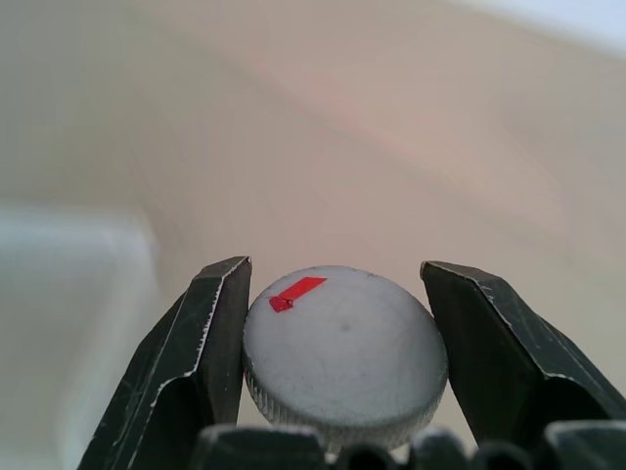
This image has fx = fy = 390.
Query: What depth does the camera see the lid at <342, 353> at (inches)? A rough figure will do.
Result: Approx. 3 inches
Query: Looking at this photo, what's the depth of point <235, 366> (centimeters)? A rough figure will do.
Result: Approx. 8 centimeters
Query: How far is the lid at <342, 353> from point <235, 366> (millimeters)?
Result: Approx. 22 millimeters
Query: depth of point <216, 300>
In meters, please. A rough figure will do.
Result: Approx. 0.07 meters
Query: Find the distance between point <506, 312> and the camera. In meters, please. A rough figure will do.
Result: Approx. 0.07 meters
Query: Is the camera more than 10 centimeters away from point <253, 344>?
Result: No
